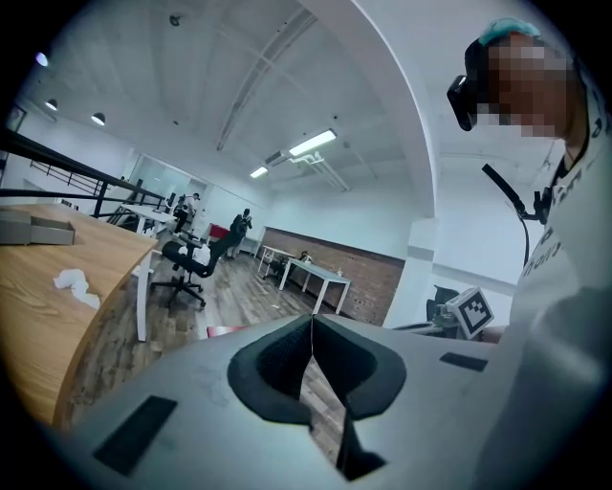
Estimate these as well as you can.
The spot at pixel (266, 163) sits 3.39 meters from the camera.
The spot at pixel (342, 182) appears at a camera distance of 3.13 meters.
Between the spot at pixel (237, 182) and the spot at pixel (391, 202), the one lying at greater depth is the spot at pixel (237, 182).
From the camera, the spot at pixel (276, 169) is more distant than the spot at pixel (180, 294) by 2.32 meters.
A straight line from the spot at pixel (266, 163) to the spot at pixel (391, 202) would be 3.13 meters long.
